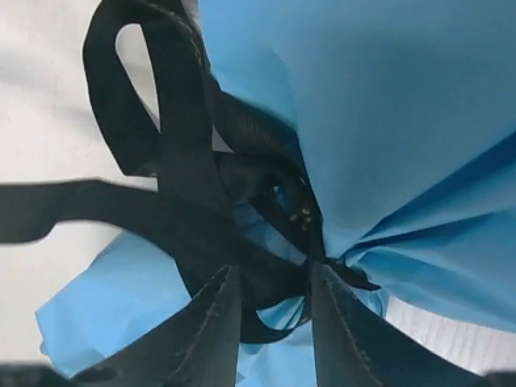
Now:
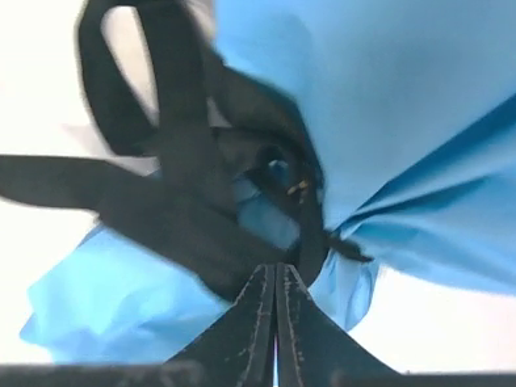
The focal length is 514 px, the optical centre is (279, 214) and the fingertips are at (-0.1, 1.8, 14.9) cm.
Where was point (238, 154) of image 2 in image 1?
[241, 179]
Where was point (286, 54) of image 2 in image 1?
[274, 79]
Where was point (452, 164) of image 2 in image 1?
[455, 199]
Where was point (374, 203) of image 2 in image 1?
[378, 233]
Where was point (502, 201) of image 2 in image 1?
[510, 240]
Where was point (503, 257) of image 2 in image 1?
[514, 296]
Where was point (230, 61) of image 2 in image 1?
[224, 85]
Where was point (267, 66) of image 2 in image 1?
[259, 91]
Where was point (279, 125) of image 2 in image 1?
[278, 152]
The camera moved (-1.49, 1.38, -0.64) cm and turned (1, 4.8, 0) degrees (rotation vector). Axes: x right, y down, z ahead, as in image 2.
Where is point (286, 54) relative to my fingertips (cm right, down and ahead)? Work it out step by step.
Same point in image 1: (274, 79)
Lens distortion: small
Corrected for the turn = (274, 79) rotated by (-1, -4.8, 0) degrees = (231, 88)
Parallax in x = 231 − 286 = -55 px
Pixels from centre = 231 − 279 = -48 px
Depth = (focal length × move right − pixels from centre × move ahead) / parallax = (514 × (-1.49) − (-48) × (-0.64)) / (-55) = (-765.86 − 30.72) / (-55) = -796.58 / (-55) = 14.5 cm
Right of the camera = (x − centre x) × depth / focal length = (286 − 279) × 14.5 / 514 = 0.2 cm
Down from the camera = (y − centre y) × depth / focal length = (54 − 214) × 14.5 / 514 = -4.5 cm
From the fingertips = (right, down, depth) − fingertips = (0.2, -4.5, 14.5) − (-0.1, 1.8, 14.9) = (0.3, -6.3, -0.4) cm
Between the fingers? no
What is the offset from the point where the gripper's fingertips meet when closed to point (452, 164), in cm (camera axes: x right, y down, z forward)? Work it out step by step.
Same point in image 1: (455, 199)
Lens distortion: small
Corrected for the turn = (455, 199) rotated by (-1, -4.8, 0) degrees = (408, 208)
Parallax in x = 408 − 452 = -44 px
Pixels from centre = 408 − 279 = 129 px
Depth = (focal length × move right − pixels from centre × move ahead) / parallax = (514 × (-1.49) − 129 × (-0.64)) / (-44) = (-765.86 − (-82.56)) / (-44) = -683.3 / (-44) = 15.5 cm
Right of the camera = (x − centre x) × depth / focal length = (452 − 279) × 15.5 / 514 = 5.2 cm
Down from the camera = (y − centre y) × depth / focal length = (164 − 214) × 15.5 / 514 = -1.5 cm
From the fingertips = (right, down, depth) − fingertips = (5.2, -1.5, 15.5) − (-0.1, 1.8, 14.9) = (5.3, -3.3, 0.6) cm
Between the fingers? no
